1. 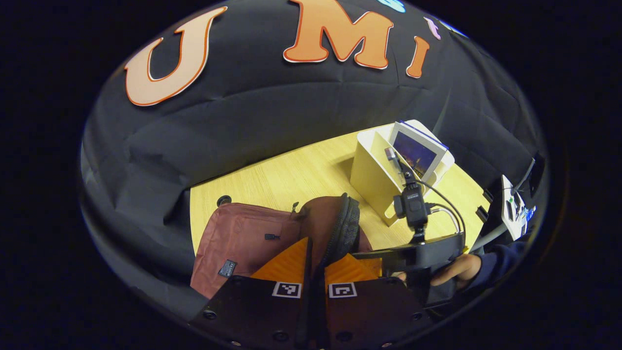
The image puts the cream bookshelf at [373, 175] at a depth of 387mm.
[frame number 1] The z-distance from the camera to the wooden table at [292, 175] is 563mm.
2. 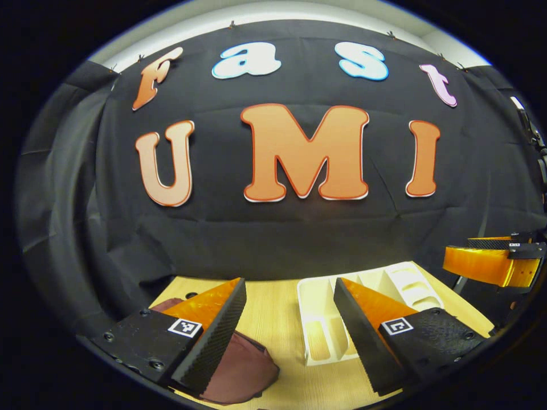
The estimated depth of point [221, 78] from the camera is 408mm.
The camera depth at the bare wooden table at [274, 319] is 490mm.
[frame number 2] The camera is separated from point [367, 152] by 474mm.
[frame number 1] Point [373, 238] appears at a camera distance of 384mm.
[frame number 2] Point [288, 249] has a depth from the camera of 620mm.
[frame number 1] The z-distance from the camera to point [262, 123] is 437mm.
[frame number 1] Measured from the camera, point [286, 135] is 531mm away.
